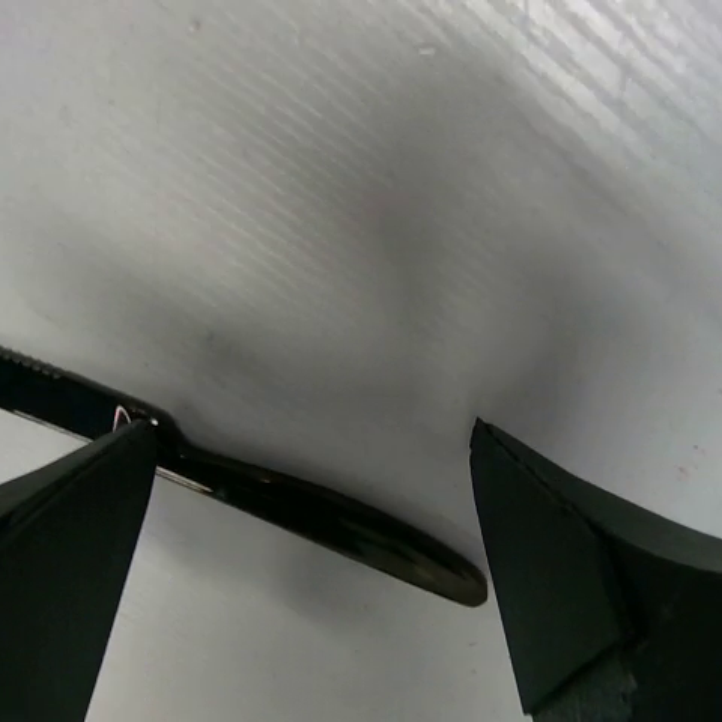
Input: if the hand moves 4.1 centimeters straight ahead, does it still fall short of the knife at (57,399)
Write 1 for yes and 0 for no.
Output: 0
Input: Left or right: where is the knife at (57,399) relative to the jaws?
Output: left
